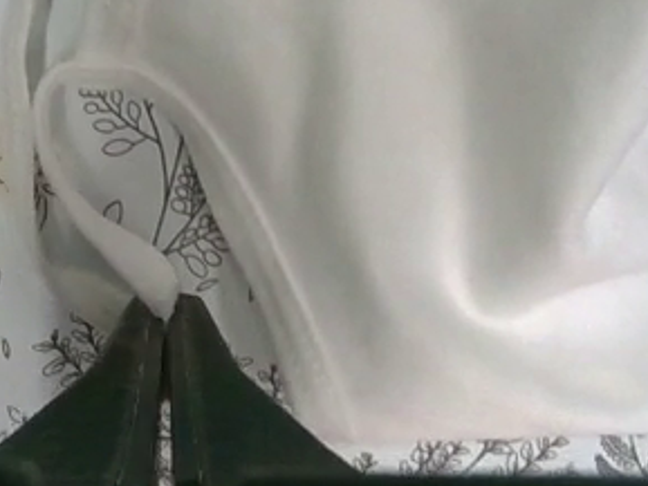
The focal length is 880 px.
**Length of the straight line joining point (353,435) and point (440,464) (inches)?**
1 inch.

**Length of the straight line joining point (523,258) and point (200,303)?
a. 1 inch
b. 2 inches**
b. 2 inches

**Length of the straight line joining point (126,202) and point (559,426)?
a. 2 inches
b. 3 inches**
b. 3 inches

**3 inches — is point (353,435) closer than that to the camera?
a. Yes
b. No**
b. No

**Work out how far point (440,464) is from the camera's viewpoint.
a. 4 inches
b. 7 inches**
b. 7 inches

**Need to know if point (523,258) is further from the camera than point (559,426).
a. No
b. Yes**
a. No

